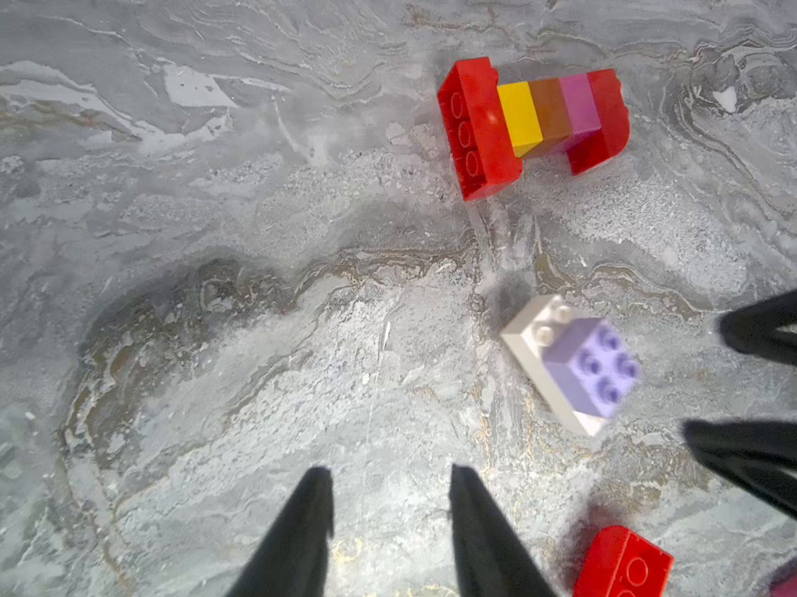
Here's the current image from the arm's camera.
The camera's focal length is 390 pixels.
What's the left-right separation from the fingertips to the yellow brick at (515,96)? 6.5 cm to the right
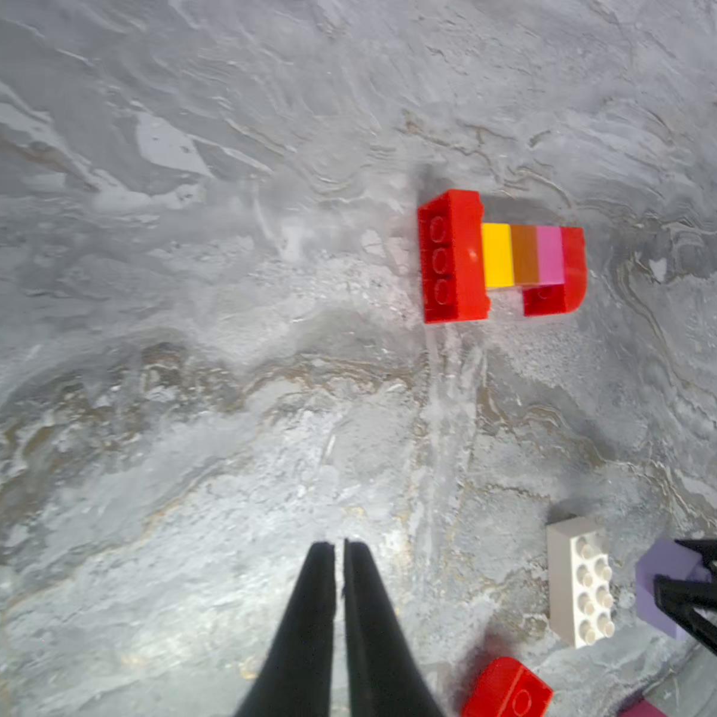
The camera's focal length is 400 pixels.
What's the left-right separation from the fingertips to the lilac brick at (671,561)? 18.7 cm to the right
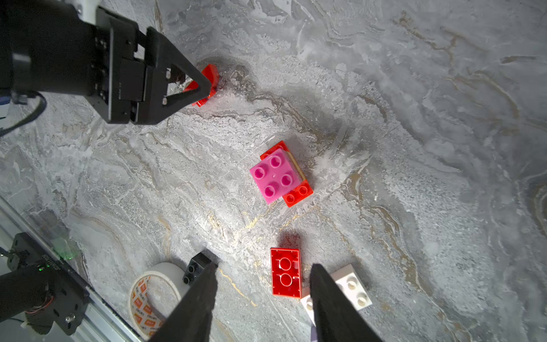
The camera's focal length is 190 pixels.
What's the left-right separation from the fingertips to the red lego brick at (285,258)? 2.1 cm to the right
